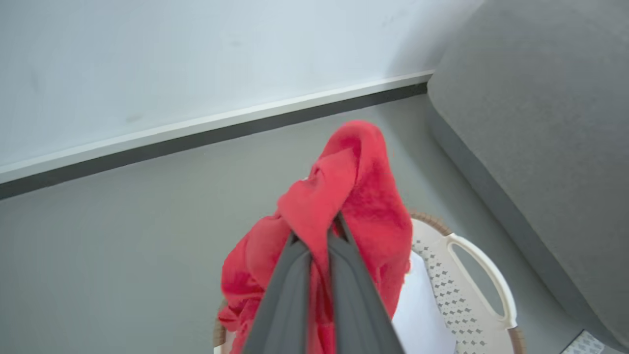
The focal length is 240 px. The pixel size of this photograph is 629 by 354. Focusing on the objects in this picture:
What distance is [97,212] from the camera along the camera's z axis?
410 millimetres

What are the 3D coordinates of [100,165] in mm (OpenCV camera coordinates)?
(-409, -41, 441)

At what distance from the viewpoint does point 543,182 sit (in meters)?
0.329

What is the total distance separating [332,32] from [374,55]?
4.81 inches

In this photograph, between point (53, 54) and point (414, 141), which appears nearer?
point (53, 54)

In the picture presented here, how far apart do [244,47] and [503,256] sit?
0.595 meters

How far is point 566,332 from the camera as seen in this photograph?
15.19 inches

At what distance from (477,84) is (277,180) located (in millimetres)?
385

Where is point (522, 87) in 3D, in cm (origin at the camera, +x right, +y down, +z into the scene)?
(28.8, -13.9, 32.3)

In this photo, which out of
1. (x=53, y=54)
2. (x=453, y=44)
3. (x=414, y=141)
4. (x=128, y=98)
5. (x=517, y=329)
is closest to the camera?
(x=517, y=329)

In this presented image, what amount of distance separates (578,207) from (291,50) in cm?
48.5

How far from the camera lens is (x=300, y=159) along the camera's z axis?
0.516m

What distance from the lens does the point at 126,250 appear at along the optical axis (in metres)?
0.385

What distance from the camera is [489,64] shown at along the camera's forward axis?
355 millimetres

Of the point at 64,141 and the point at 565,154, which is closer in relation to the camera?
the point at 565,154

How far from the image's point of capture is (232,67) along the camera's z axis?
1.317ft

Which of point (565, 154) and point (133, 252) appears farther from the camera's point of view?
point (133, 252)

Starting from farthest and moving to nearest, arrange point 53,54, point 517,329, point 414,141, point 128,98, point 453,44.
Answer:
point 414,141 → point 453,44 → point 128,98 → point 53,54 → point 517,329

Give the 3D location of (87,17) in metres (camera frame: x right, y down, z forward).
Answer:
(-0.277, -0.206, 0.271)

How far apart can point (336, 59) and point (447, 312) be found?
0.472m

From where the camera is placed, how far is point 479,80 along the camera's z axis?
376mm

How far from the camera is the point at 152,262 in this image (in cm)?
38.1

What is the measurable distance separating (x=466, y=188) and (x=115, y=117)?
68.8 centimetres
